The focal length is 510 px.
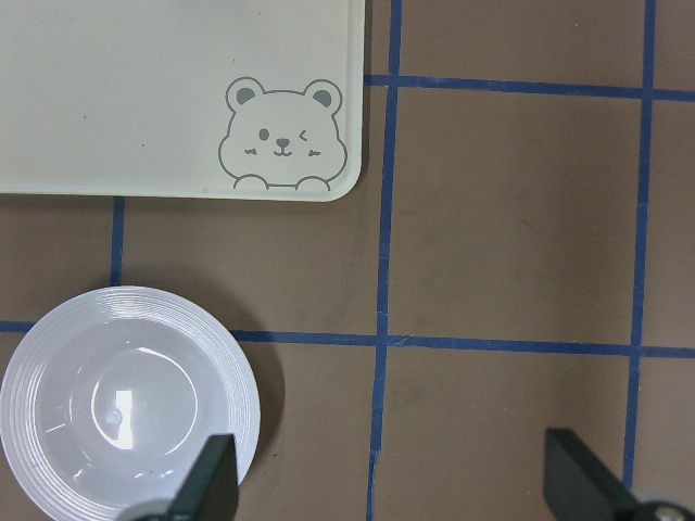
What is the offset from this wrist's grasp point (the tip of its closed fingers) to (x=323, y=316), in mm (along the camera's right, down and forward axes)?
(-37, -6, 308)

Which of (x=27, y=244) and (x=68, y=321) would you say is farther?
(x=27, y=244)

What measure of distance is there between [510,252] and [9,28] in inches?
19.82

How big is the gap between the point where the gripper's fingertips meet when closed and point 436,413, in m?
0.33

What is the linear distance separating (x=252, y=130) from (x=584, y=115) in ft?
1.01

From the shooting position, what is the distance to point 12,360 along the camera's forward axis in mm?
432

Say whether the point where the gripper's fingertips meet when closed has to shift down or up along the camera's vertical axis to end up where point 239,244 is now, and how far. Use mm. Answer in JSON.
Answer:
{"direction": "up", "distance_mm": 72}

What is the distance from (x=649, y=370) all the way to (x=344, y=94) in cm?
38.5

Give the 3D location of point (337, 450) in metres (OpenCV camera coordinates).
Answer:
(-0.012, 0.178, 0.471)

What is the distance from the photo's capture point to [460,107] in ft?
1.53

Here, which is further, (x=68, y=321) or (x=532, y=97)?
(x=532, y=97)

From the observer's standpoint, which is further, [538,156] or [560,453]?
[538,156]

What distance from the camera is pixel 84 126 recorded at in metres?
0.46

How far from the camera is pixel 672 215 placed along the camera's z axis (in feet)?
1.55

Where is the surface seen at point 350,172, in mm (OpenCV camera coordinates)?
(0, -81, 464)

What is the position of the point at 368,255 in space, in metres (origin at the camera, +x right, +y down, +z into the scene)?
(0.017, -0.005, 0.468)

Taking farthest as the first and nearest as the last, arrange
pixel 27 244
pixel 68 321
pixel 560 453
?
1. pixel 27 244
2. pixel 68 321
3. pixel 560 453

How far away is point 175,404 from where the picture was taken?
46.3cm

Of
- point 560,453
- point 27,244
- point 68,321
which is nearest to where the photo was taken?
point 560,453

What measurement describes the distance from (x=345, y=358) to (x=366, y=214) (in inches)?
5.34

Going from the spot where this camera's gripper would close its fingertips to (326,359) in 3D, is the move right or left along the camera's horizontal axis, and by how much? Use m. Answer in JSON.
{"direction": "left", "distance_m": 0.034}

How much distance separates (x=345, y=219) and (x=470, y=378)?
0.19 meters

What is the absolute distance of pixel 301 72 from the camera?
0.46m

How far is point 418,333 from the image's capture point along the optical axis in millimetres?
470

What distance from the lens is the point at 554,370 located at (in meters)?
0.47

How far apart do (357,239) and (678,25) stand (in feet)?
1.18

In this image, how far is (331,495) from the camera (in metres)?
0.47
